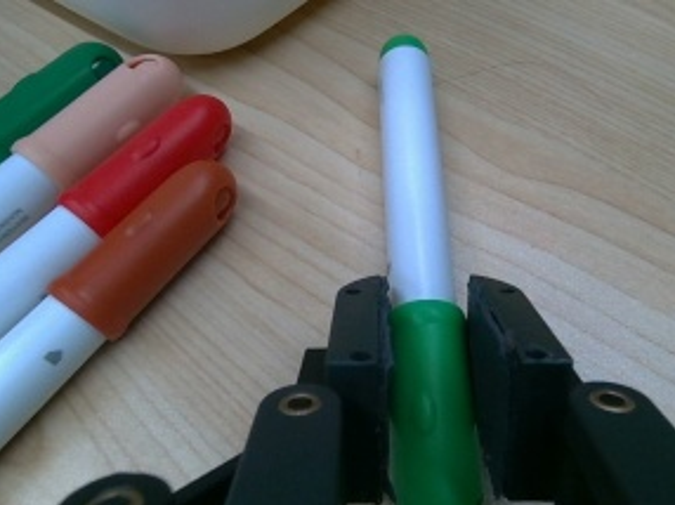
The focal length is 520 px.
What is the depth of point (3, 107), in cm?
13.0
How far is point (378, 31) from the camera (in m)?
0.169
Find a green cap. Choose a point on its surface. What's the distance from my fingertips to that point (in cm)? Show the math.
Where the fingertips would meet: at (424, 313), depth ~ 11.2 cm
Green cap: at (53, 88), depth ~ 13.4 cm
Ahead = object depth - fingertip depth = 13.4 - 11.2 = 2.2 cm
Right of the fingertips ~ -9.6 cm
Down from the fingertips ~ -5.8 cm
Total distance = sqrt(ahead**2 + right**2 + down**2) = sqrt(2.2**2 + (-9.6)**2 + (-5.8)**2) = 11.4 cm
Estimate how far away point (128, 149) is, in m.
0.123
